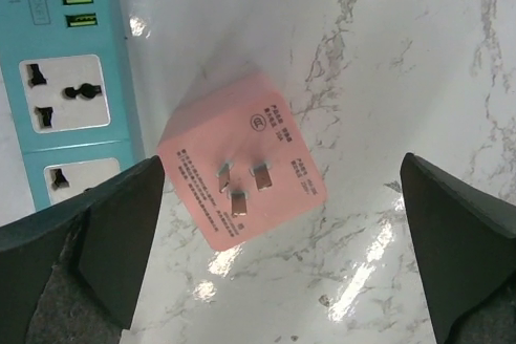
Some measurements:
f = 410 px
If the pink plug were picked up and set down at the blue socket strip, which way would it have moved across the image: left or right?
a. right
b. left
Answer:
b. left
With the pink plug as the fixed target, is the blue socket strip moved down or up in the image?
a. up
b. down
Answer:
b. down
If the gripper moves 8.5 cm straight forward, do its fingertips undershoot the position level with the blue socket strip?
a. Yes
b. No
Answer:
b. No
